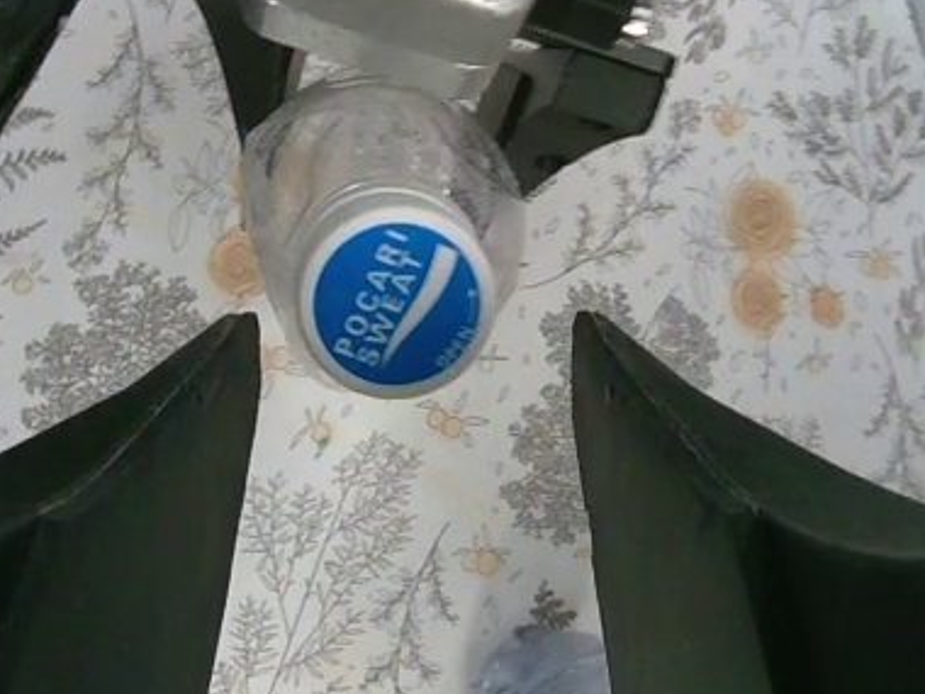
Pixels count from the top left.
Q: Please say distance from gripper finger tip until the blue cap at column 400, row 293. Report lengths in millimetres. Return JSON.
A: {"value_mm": 17}
